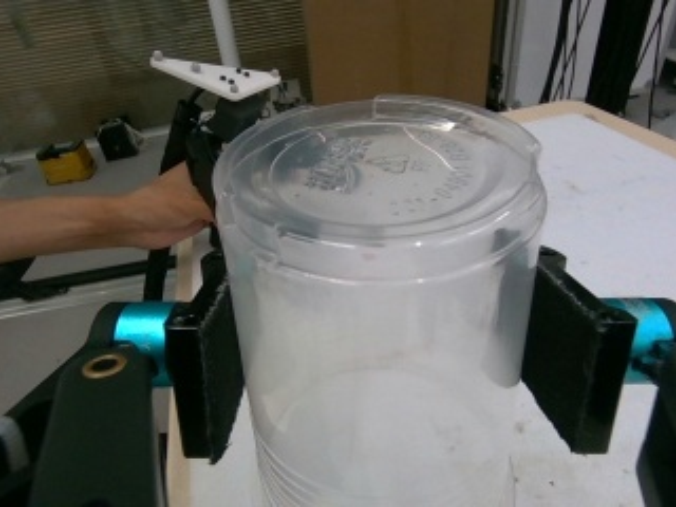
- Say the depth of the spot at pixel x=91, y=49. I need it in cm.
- 232.4 cm.
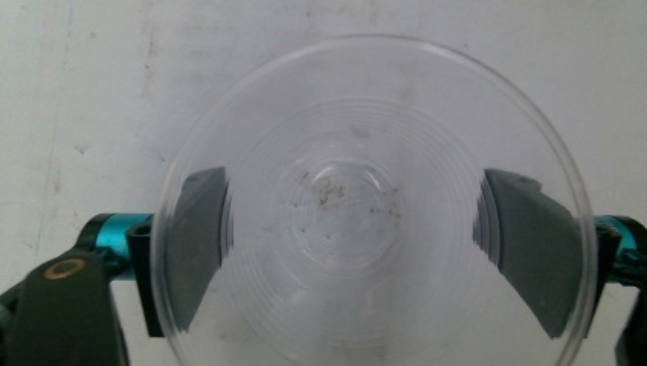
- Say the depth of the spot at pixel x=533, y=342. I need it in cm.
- 14.3 cm.
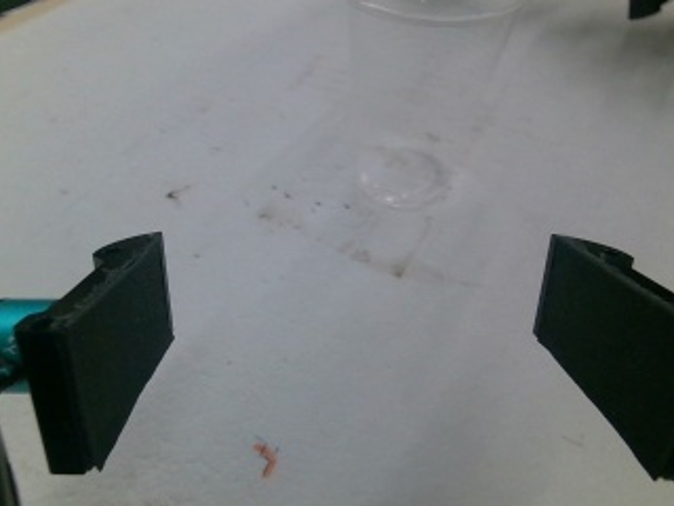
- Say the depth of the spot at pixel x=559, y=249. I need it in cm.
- 10.1 cm.
